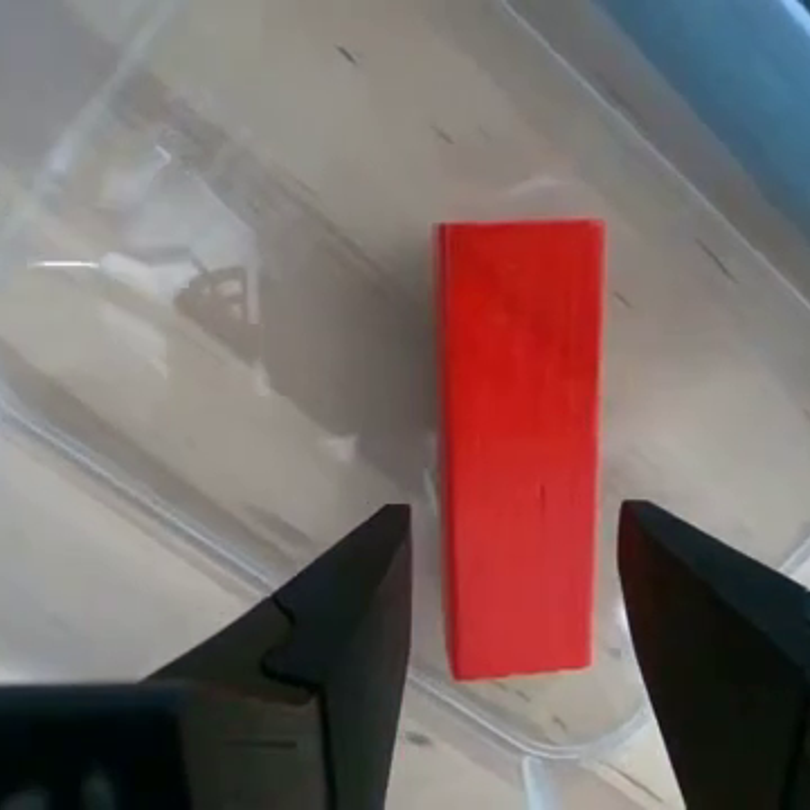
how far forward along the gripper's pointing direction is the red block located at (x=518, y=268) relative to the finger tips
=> That'd be 1.2 in.
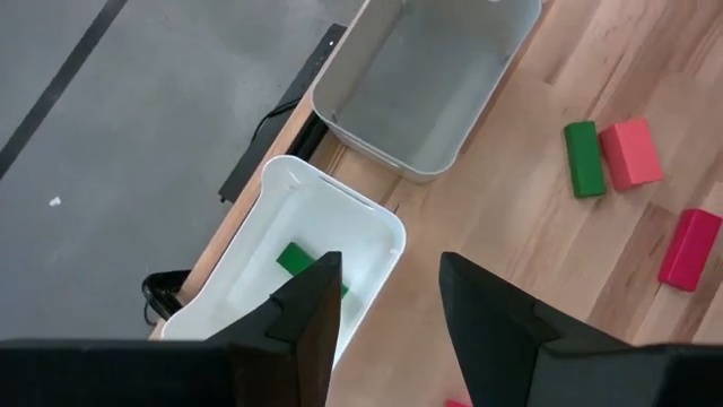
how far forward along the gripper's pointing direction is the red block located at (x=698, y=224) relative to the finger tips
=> That'd be 8.4 in.
